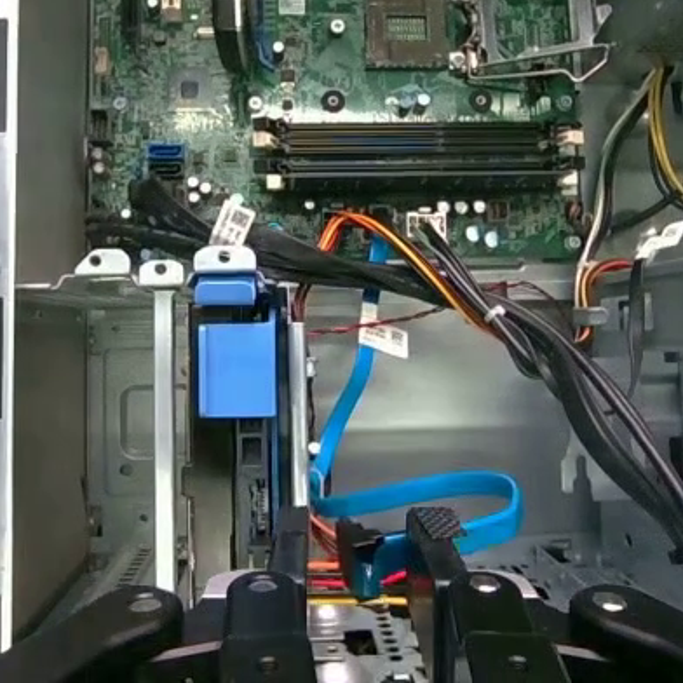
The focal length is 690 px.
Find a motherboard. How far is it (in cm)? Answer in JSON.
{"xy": [291, 13], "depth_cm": 35.0}
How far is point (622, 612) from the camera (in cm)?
10.6
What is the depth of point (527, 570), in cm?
32.7
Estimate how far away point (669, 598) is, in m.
0.28
